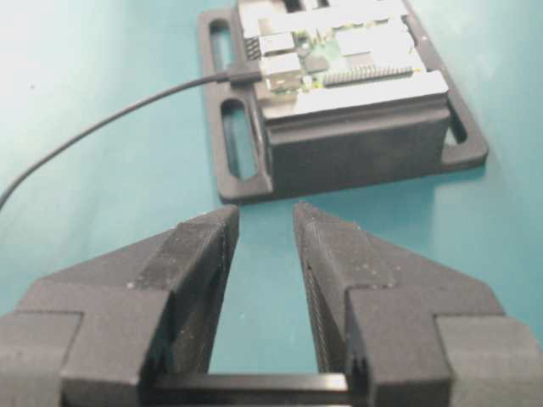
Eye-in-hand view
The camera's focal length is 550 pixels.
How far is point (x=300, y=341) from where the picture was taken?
245 mm
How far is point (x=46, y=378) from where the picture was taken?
65 mm
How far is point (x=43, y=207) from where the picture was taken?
289 mm
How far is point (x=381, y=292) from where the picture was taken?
83 mm
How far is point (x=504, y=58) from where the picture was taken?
353 mm
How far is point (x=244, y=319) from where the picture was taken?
251 mm
